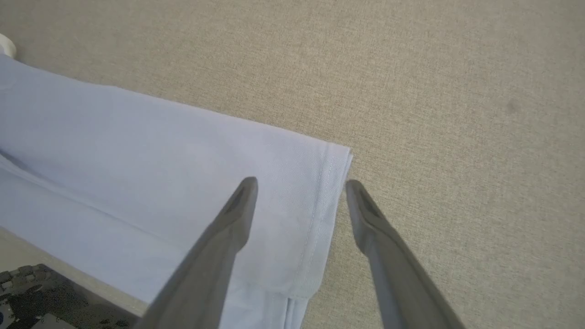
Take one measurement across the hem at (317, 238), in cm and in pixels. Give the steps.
Physical size ≈ 12.2 cm
Edge pixels: (301, 299), (343, 147)
Apparent size = √((343 − 301)² + (299 − 147)²) = 158 px
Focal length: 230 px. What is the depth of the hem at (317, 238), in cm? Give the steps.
Distance = focal length × physical size ÷ apparent size = 230 × 12.2 ÷ 158 = 17.8 cm
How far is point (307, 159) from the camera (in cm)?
18.5
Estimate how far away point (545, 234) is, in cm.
16.8
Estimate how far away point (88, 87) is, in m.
0.219
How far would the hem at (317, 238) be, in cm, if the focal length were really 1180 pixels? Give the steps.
Distance = focal length × physical size ÷ apparent size = 1180 × 12.2 ÷ 158 = 91.1 cm
